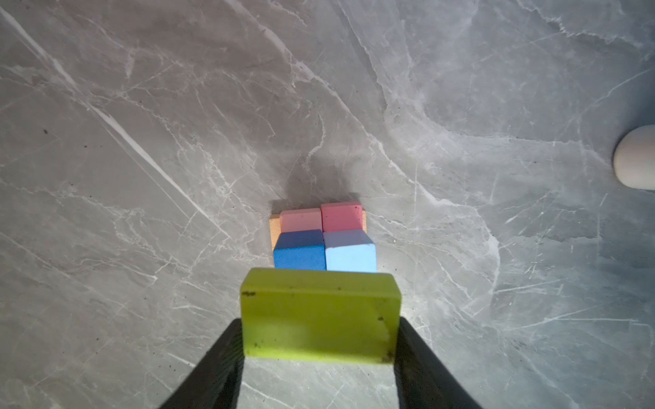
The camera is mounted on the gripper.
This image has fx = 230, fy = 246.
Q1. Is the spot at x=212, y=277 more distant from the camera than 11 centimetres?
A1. Yes

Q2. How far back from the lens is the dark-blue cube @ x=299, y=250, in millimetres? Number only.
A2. 131

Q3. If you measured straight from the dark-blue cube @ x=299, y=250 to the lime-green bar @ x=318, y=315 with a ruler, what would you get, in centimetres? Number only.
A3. 4.8

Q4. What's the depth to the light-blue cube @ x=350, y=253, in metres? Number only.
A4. 0.133

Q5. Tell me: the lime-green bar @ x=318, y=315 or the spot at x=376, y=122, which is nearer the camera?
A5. lime-green bar @ x=318, y=315

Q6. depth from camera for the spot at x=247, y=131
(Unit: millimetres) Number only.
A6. 178

